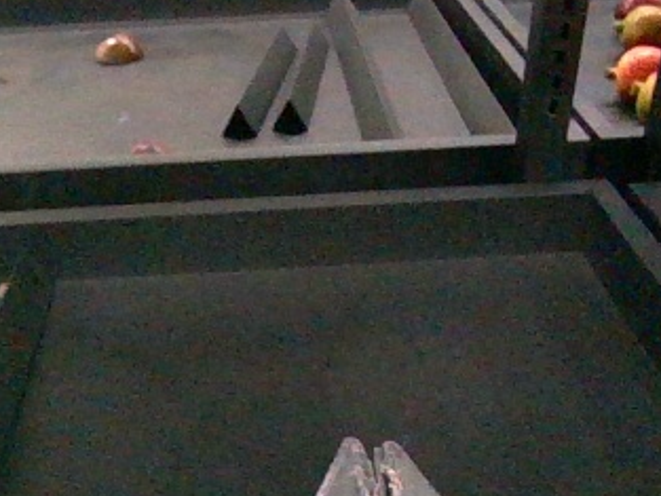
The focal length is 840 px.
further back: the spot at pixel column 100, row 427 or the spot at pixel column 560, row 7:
spot at pixel column 560, row 7
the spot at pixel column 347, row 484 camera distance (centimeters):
9
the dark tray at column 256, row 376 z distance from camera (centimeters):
72
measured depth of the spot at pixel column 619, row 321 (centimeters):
78
